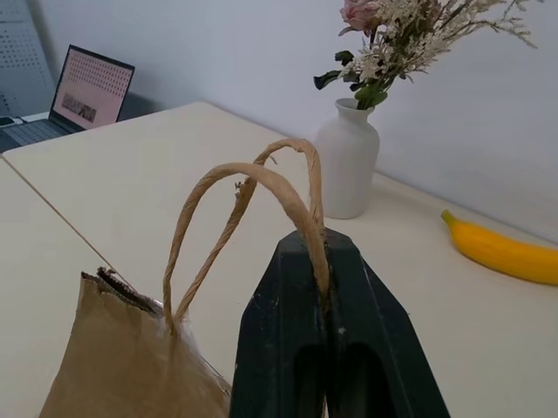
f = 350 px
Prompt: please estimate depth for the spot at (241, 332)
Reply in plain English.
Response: Looking through the camera, the spot at (241, 332) is about 6 cm away.

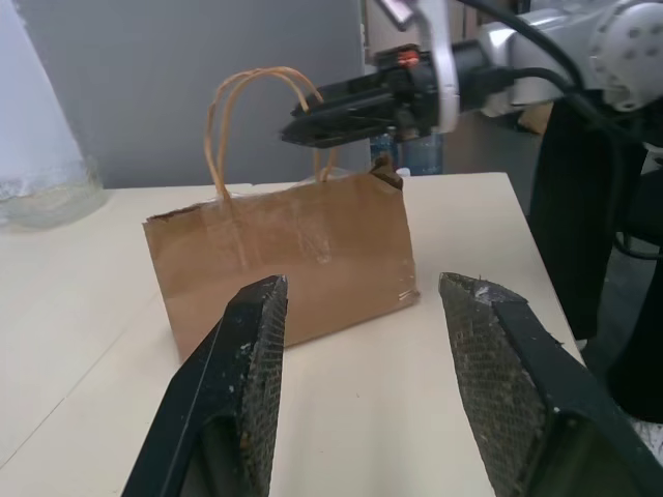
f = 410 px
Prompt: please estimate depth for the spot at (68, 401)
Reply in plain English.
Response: Looking through the camera, the spot at (68, 401) is about 32 cm away.

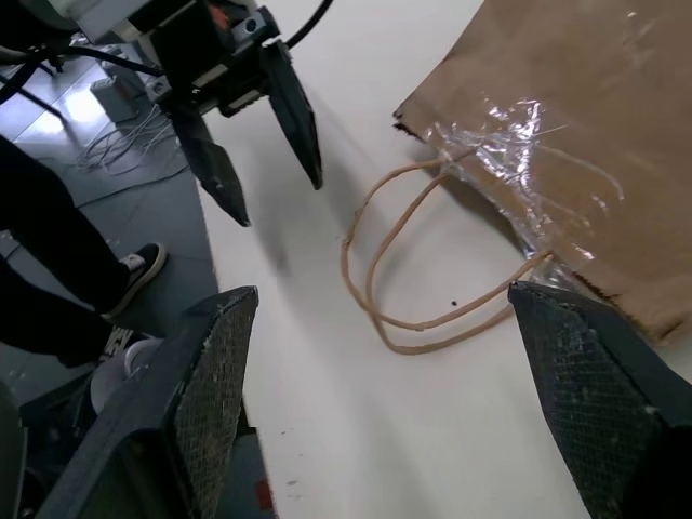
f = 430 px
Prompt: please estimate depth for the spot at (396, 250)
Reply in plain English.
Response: Looking through the camera, the spot at (396, 250) is about 24 cm away.

